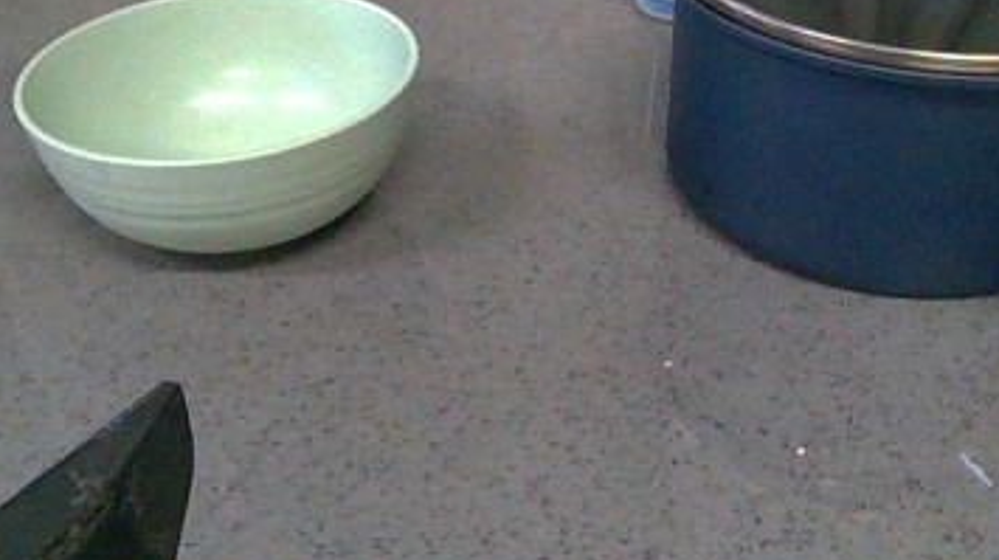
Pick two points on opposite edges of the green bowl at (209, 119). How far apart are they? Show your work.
Physical span ~ 12.3 cm
Opposite edges: (21, 119), (406, 119)
Span in the image = 406 - 21 = 385 px
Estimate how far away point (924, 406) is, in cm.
32.2
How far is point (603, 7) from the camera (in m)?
0.572
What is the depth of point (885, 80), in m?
0.321
